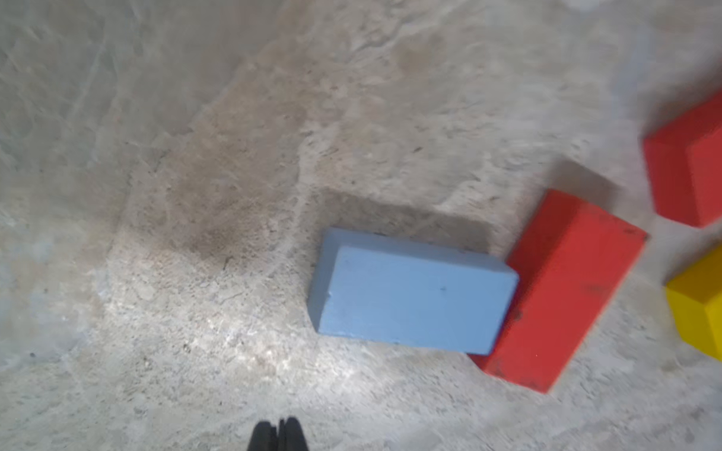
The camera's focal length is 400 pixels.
Q: Which of these two is further from the camera: the red block seen at (563, 291), point (323, 325)?
A: red block seen at (563, 291)
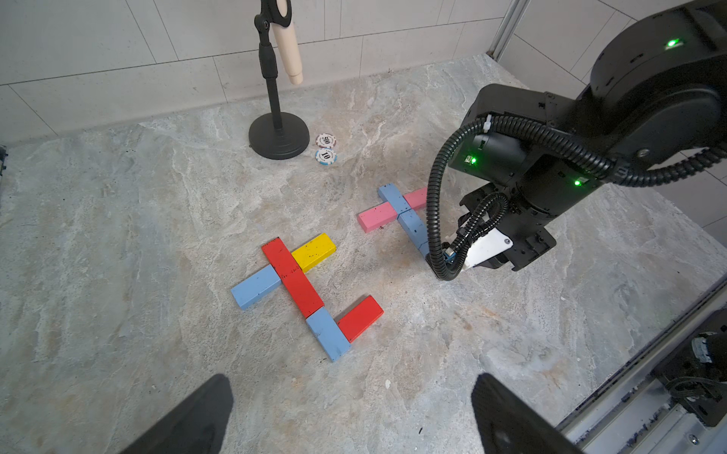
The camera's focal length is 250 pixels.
Q: Which of these two is further from the camera: point (423, 104), point (68, 263)?
A: point (423, 104)
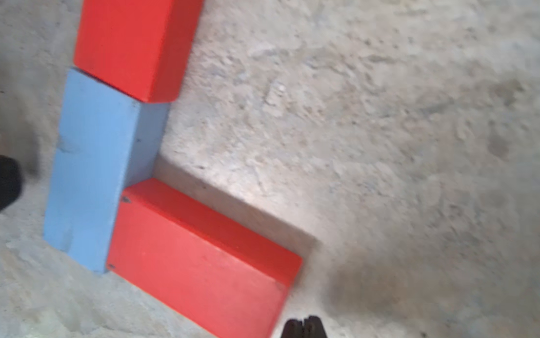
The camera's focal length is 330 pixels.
Q: Which of these two is further from the camera: the red block seen at (201, 265), point (414, 71)?
A: red block seen at (201, 265)
